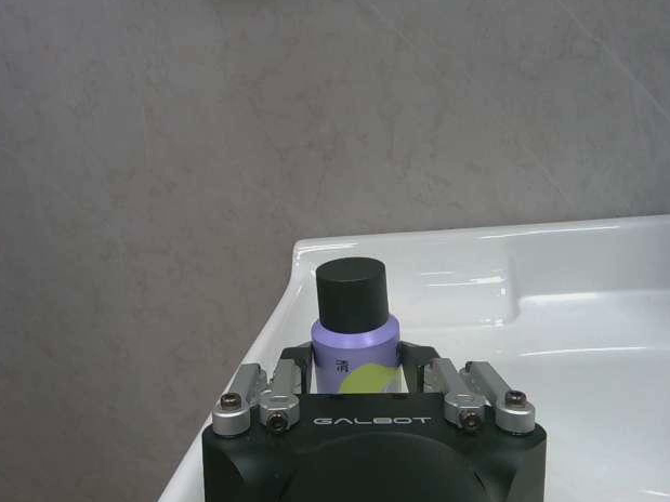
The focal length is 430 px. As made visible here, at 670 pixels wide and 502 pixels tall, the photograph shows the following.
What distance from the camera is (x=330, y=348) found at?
198mm

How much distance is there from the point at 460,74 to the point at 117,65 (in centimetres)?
34.0

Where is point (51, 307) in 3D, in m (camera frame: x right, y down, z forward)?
(-0.361, 0.073, 0.537)

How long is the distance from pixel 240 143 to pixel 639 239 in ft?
1.309

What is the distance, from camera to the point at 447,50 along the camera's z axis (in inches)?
15.33

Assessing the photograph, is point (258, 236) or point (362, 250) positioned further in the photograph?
point (258, 236)

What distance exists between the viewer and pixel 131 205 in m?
0.479

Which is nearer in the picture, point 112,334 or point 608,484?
point 608,484

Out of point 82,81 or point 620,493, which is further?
point 82,81

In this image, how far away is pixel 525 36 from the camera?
37.8 centimetres

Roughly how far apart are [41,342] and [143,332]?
0.150m

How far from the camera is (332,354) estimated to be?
19.8 cm

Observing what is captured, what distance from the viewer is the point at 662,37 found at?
367 millimetres

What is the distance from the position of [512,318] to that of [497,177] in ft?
0.453

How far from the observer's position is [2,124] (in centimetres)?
46.8

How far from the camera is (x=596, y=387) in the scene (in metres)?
0.329

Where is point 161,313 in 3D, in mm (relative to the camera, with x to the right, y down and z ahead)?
(-212, 77, 520)

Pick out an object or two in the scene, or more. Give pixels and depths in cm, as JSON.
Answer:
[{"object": "small purple bottle", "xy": [356, 337], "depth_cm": 19.7}]
